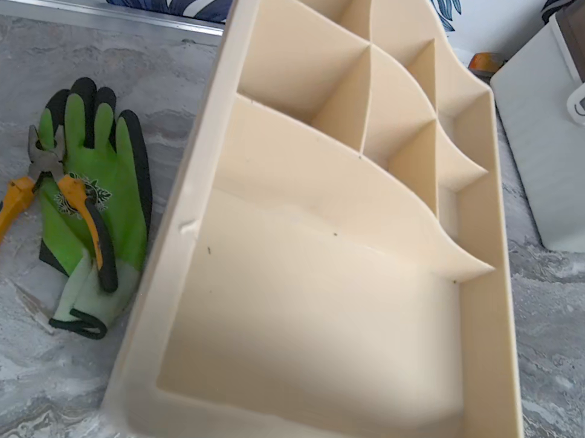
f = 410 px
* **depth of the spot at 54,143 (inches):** 14.6
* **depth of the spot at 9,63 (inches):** 15.6
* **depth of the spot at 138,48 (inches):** 18.3
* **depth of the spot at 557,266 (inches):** 25.1
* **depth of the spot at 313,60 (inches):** 7.1
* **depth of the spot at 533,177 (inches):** 25.9
